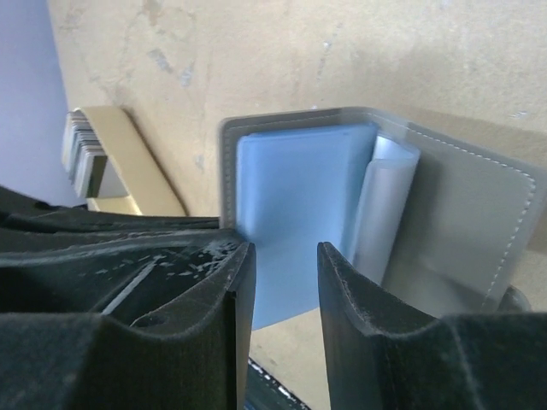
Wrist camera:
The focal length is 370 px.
**What's the 3D distance the point at x=180, y=191 to the point at x=376, y=21? Use a full sentence.**
distance from the point at x=180, y=191 to the point at x=376, y=21 is roughly 9.6 in

**Taking depth into account, what's the distance between the point at x=398, y=303 and the point at x=209, y=168? Use a full sentence.**
Measured point to point, the point at x=398, y=303 and the point at x=209, y=168 are 9.9 in apart.

**The point at x=48, y=275 and the point at x=419, y=100: which of them is farther from the lens? Use a full sentence.**
Seen from the camera, of the point at x=48, y=275 and the point at x=419, y=100 the further one is the point at x=419, y=100.

**Relative to the camera, is the point at x=398, y=303 farther off than the point at x=426, y=70? Write 1 for yes and 0 for no.**
0

**Please compute the straight-line distance between the point at x=48, y=275 and the point at x=426, y=70. Use a full sentence.**
In the real scene, the point at x=48, y=275 and the point at x=426, y=70 are separated by 6.8 in, point to point.

